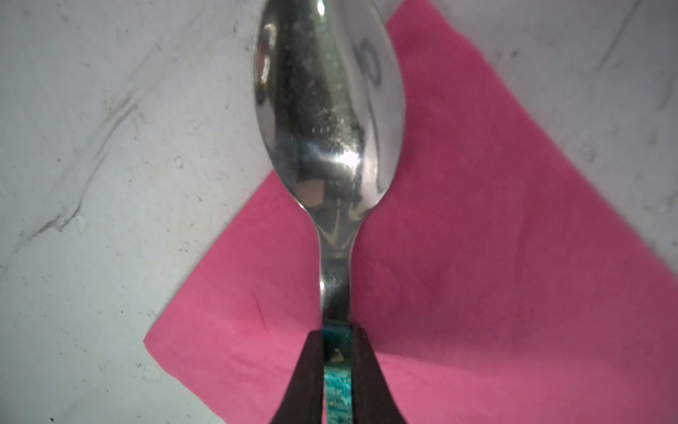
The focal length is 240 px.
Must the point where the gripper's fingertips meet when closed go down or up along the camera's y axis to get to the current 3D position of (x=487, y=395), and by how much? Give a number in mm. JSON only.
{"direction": "down", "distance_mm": 18}

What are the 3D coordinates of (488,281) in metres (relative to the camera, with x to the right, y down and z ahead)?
(0.052, 0.024, 0.080)

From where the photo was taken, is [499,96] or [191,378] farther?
[191,378]

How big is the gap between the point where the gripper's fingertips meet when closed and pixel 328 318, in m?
0.012

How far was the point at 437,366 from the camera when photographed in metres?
0.093

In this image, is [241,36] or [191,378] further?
[191,378]

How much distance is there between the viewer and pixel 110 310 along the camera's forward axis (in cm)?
13.9

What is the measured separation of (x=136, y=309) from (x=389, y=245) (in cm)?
14.5

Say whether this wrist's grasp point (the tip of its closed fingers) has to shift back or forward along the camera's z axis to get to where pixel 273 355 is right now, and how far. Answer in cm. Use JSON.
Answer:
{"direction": "forward", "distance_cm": 1.9}

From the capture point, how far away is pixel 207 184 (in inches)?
3.88

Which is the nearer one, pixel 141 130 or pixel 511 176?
pixel 511 176

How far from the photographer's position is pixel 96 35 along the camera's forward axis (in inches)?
3.59

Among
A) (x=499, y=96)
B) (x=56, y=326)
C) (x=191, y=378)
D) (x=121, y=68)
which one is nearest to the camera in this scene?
(x=499, y=96)

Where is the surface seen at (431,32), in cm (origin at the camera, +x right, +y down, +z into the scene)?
(2.6, -4.4, 6.5)

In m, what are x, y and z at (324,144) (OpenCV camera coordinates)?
(-0.003, -0.017, 0.071)

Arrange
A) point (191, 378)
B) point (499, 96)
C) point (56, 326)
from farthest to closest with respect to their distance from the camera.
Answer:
point (56, 326), point (191, 378), point (499, 96)

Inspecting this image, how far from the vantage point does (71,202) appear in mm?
121

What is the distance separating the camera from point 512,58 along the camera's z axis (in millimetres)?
64

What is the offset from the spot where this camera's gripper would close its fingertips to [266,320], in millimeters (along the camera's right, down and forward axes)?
(-30, -2, 13)

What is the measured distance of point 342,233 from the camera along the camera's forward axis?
81 millimetres

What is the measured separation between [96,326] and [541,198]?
9.20 inches

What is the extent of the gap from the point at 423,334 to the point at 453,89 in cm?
8.0

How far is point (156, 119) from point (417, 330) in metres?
0.129

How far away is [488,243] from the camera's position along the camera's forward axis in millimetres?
76

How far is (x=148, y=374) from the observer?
14.9 centimetres

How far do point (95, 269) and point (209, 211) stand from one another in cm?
8.9

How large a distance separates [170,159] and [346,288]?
0.286ft
